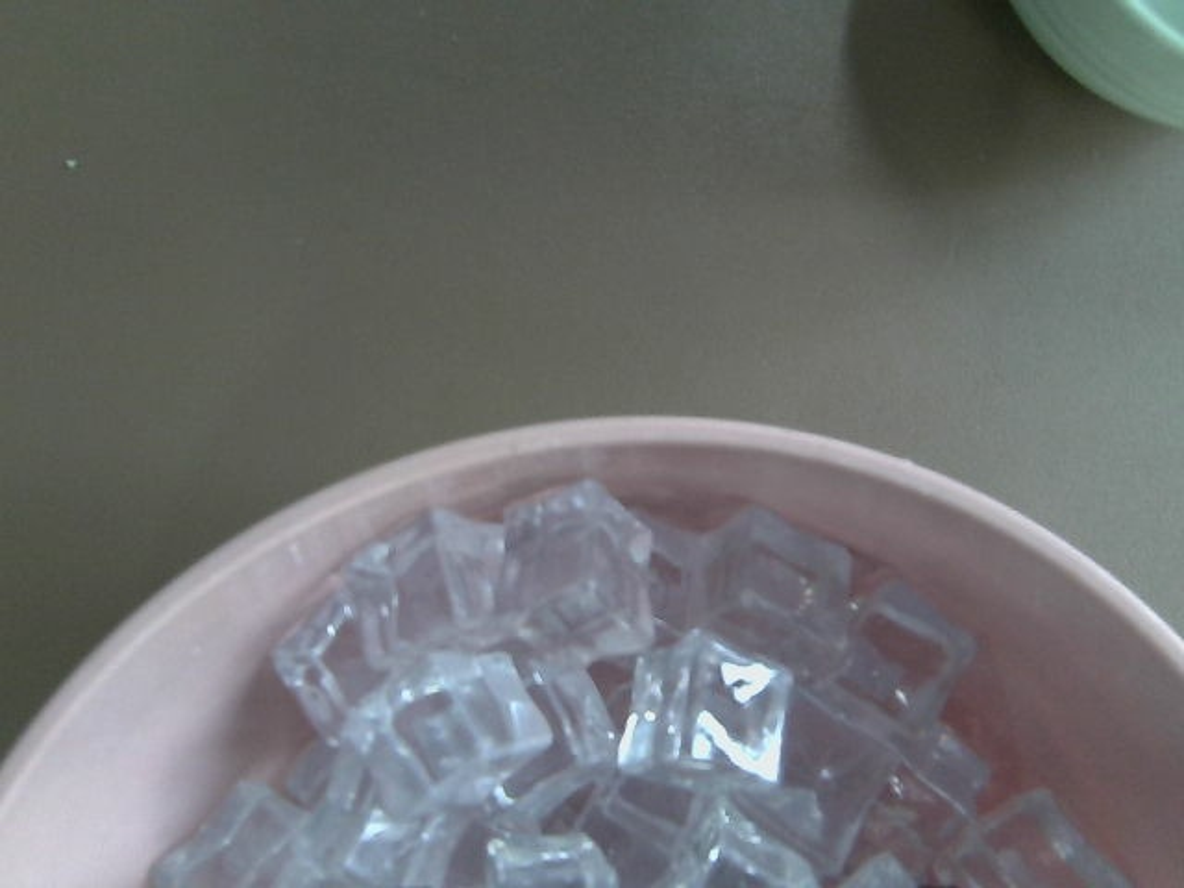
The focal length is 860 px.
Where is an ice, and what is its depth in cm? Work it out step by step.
Position in the image: (524, 861)
Edges: (489, 860), (605, 860)
Apparent size = 605 − 489 = 116 px
Physical size ≈ 2.1 cm
Depth = focal length × physical size ÷ apparent size = 860 × 2.1 ÷ 116 = 15.6 cm
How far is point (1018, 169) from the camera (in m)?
0.215
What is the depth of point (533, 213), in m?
0.210
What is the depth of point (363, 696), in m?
0.148
